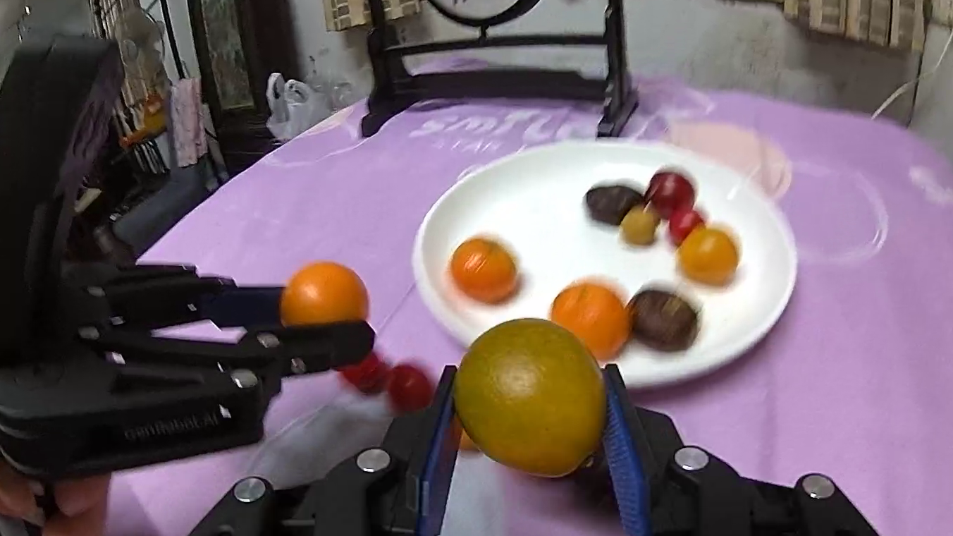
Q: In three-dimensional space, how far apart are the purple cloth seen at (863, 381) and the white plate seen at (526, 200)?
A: 28.7 cm
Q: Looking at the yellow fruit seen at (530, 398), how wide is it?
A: That'd be about 3.7 cm.
